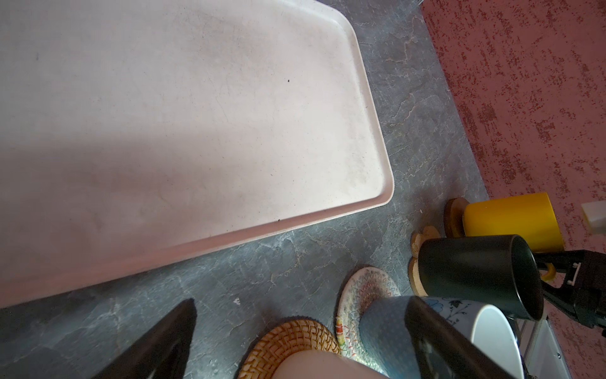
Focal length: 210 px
Is the yellow cup at pixel (511,219) sitting left or right of the fingertips? right
How far ahead of the fingertips, in the direction they point, is the yellow cup at pixel (511,219)? I need it in centimetres. 18.1
Left/right offset of the wooden disc at pixel (454,216) with respect to the end effector? I need it in centimetres. Count left as positive. -26.4
